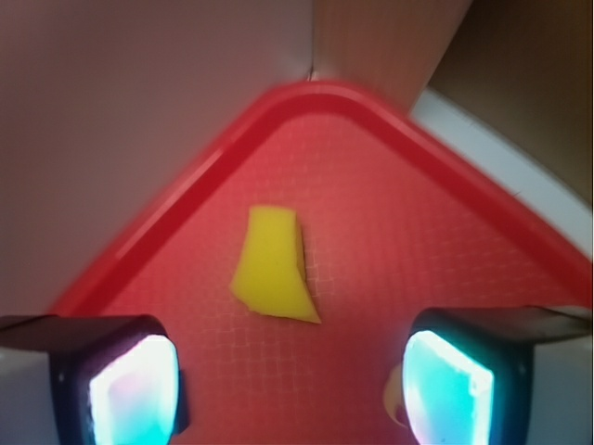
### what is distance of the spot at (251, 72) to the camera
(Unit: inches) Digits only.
6.9

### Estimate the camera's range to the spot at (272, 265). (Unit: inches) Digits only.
6.5

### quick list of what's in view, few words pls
red tray, yellow piece, two lit gripper fingers, partly hidden pale object

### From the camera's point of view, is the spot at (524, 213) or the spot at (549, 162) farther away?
spot at (549, 162)

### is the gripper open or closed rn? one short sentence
The gripper is open.

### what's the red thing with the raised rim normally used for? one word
Carrying

